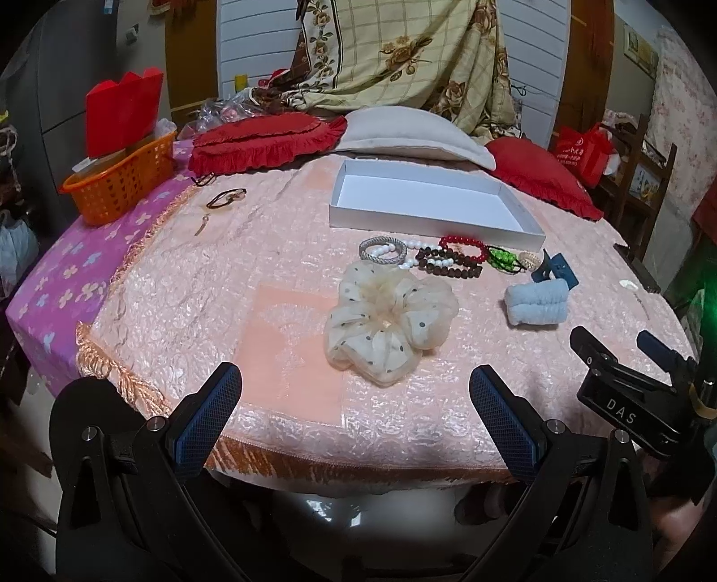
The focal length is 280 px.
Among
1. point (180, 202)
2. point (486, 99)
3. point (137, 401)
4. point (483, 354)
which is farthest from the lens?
point (486, 99)

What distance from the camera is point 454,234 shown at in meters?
0.36

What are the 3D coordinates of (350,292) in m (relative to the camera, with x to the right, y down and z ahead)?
(-0.004, -0.001, 0.247)

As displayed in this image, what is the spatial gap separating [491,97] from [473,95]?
0.305 ft

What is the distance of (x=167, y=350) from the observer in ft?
0.71

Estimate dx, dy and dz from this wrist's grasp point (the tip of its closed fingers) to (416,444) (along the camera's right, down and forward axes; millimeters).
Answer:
(46, 78, 50)

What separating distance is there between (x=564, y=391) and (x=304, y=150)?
0.58 m

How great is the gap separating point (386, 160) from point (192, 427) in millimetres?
643

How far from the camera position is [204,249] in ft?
1.07

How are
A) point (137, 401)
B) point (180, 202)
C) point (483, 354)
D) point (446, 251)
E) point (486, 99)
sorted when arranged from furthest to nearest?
point (486, 99), point (180, 202), point (446, 251), point (483, 354), point (137, 401)

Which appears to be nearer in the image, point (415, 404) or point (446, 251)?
point (415, 404)

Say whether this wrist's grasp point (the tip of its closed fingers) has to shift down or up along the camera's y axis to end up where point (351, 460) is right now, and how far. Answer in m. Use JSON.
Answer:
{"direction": "down", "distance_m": 0.088}

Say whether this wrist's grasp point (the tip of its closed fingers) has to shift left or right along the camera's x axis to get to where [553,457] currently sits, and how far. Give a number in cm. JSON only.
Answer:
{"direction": "right", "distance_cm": 5.4}

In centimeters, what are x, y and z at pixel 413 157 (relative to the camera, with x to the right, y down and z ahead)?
(14.6, -33.8, 61.8)

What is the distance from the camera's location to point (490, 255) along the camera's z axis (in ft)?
1.11

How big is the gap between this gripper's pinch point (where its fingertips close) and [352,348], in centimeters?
7.5

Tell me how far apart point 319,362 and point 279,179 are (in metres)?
0.40

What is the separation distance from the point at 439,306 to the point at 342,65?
1175 mm

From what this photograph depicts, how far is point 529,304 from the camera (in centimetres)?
24.6

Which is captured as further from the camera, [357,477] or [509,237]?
[509,237]

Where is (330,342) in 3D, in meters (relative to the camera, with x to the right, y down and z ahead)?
(-0.019, 0.039, 0.216)

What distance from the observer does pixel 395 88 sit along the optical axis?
851mm

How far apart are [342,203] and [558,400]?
0.40 metres

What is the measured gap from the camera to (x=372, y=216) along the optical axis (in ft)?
1.16

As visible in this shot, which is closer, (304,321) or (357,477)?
(357,477)

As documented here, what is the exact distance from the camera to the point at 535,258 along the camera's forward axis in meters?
0.35

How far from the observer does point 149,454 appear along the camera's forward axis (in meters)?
0.05
